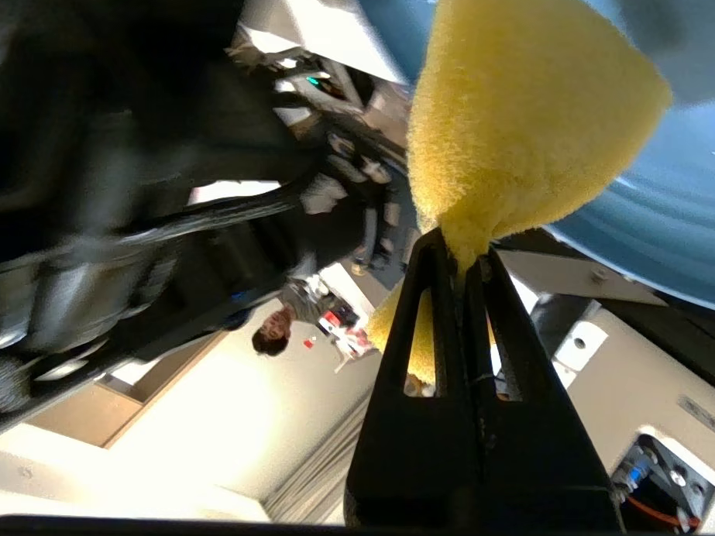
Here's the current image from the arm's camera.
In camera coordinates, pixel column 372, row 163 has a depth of 437 millimetres.
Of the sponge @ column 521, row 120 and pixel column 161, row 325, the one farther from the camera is pixel column 161, row 325.
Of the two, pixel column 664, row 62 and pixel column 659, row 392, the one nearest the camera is pixel column 664, row 62.
